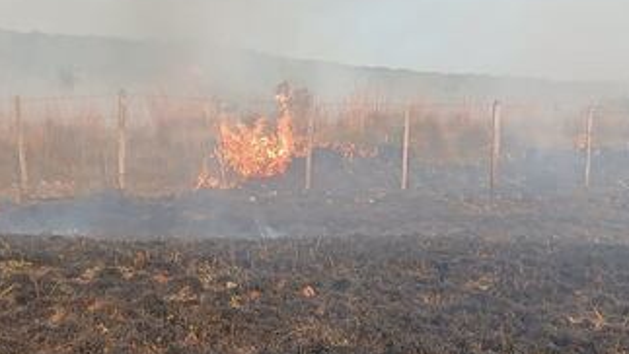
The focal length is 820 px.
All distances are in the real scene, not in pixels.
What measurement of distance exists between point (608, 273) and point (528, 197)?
835cm

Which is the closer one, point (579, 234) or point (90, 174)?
point (579, 234)

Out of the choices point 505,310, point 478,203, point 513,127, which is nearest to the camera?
point 505,310

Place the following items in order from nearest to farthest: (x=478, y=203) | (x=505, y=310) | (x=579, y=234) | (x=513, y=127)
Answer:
(x=505, y=310)
(x=579, y=234)
(x=478, y=203)
(x=513, y=127)

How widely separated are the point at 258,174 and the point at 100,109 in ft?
32.2

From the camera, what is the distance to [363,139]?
23643 mm

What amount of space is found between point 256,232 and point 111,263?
5.41 m

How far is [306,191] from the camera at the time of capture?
62.3 feet

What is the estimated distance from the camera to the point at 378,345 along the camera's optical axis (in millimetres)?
7166

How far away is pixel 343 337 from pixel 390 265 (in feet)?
10.5

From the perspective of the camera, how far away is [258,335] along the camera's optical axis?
24.1 ft

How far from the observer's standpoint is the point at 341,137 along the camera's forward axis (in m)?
23.4

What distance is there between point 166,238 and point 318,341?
23.5 feet

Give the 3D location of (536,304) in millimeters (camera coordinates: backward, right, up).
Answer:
(-8823, 2357, -1351)

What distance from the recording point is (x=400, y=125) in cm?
2498

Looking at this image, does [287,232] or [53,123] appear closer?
[287,232]

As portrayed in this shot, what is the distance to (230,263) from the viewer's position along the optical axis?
1029 centimetres

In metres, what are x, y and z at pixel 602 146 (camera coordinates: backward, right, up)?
(-24.66, 8.61, 0.92)

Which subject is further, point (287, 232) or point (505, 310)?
point (287, 232)

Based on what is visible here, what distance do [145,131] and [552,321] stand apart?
54.1 ft

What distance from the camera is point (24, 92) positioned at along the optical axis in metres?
50.1

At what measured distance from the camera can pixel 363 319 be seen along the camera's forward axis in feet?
26.1

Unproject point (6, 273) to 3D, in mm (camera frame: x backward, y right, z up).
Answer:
(-9350, -3538, -1104)
